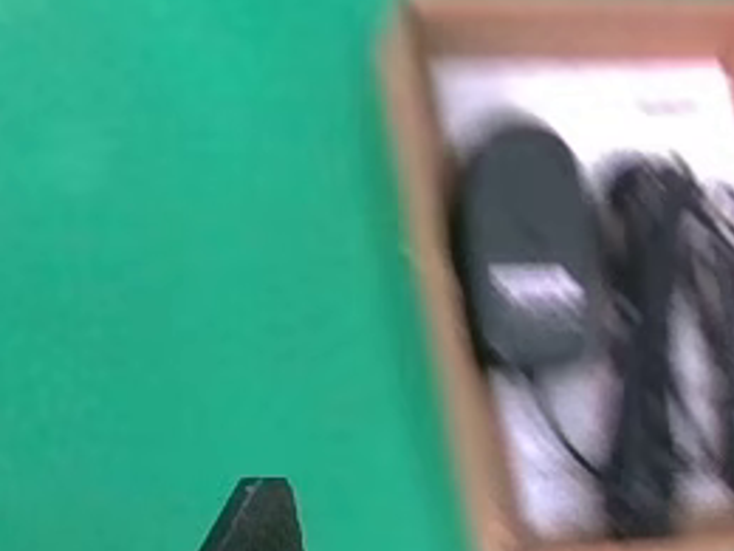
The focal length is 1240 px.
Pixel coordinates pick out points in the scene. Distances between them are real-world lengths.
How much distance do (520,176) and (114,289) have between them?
0.160m

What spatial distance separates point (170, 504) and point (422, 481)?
94 mm

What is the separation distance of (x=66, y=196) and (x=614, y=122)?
0.227m

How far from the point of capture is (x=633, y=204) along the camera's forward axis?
521 millimetres

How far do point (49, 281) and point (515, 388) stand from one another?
178mm

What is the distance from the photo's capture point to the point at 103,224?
49.5 centimetres

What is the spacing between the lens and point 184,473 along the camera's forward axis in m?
0.463

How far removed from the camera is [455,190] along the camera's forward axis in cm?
51.1

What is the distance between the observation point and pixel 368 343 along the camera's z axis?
0.499 metres

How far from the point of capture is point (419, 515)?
1.561ft

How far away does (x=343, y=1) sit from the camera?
562mm

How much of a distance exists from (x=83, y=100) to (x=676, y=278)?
0.806 ft

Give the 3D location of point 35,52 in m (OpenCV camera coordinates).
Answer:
(-0.122, -0.083, 0.518)

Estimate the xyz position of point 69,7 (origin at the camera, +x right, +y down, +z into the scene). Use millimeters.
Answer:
(-112, -102, 530)

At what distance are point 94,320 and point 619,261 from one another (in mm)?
208

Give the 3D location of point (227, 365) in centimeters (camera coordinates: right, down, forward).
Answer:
(-5.0, 3.5, 48.3)

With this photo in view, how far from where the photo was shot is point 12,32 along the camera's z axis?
0.520 m

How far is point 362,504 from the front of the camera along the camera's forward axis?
0.473 m
